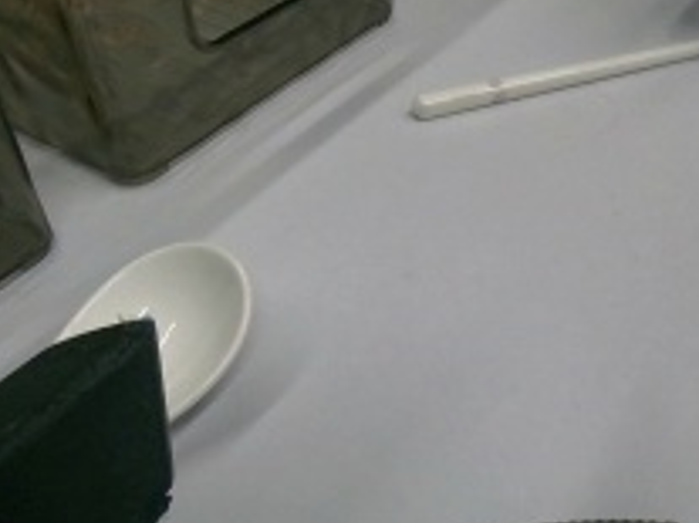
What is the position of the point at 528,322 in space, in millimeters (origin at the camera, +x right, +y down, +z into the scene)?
(50, 17, 199)

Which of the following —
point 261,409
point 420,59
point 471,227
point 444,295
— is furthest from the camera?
point 420,59

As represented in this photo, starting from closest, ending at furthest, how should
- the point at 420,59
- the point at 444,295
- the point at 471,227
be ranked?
1. the point at 444,295
2. the point at 471,227
3. the point at 420,59

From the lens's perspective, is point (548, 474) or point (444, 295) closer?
point (548, 474)

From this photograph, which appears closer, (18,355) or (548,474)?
(548,474)

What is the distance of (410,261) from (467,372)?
0.044 m

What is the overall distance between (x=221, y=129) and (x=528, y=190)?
10.8 cm

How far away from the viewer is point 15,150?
20.2 cm

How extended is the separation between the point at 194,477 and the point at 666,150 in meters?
0.194

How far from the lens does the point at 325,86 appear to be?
0.286 metres

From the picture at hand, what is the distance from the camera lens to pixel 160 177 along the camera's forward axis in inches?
9.78

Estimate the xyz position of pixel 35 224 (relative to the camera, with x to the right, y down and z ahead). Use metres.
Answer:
(-0.084, -0.010, 0.216)

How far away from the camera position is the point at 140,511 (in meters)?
0.081

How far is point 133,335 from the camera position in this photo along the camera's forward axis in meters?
0.081

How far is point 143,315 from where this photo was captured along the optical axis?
19.4 cm

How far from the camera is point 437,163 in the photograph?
25.2 cm

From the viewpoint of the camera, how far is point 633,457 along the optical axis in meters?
0.166

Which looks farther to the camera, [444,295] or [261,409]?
[444,295]

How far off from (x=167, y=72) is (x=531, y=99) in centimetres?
13.3

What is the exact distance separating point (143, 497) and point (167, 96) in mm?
175

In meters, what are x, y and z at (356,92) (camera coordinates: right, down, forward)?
(0.004, -0.063, 0.283)

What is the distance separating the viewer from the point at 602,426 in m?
0.173
